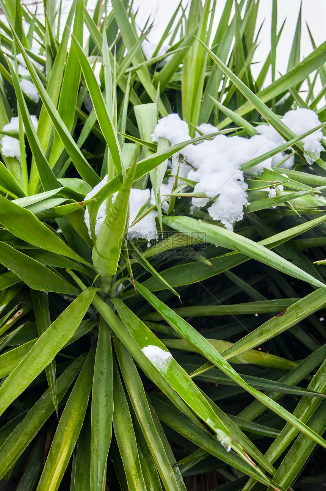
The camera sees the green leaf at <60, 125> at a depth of 0.64 m.
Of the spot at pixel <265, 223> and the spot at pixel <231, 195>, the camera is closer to the spot at pixel <231, 195>.
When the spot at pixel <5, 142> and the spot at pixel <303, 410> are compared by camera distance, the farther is the spot at pixel <5, 142>.
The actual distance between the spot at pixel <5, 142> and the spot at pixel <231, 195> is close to 0.59 m.
